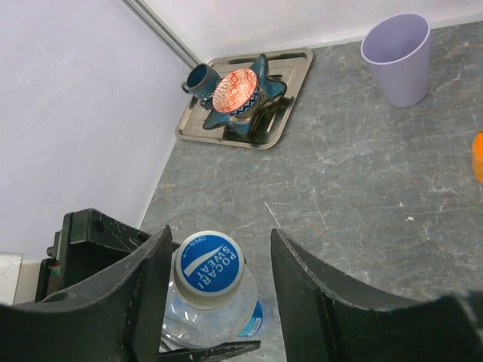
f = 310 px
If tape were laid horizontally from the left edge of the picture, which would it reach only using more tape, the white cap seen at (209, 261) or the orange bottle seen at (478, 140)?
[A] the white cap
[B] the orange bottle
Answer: B
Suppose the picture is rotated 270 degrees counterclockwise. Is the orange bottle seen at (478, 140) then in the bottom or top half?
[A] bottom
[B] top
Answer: A
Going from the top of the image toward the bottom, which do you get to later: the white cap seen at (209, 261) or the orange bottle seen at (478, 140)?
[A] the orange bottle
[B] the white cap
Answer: B
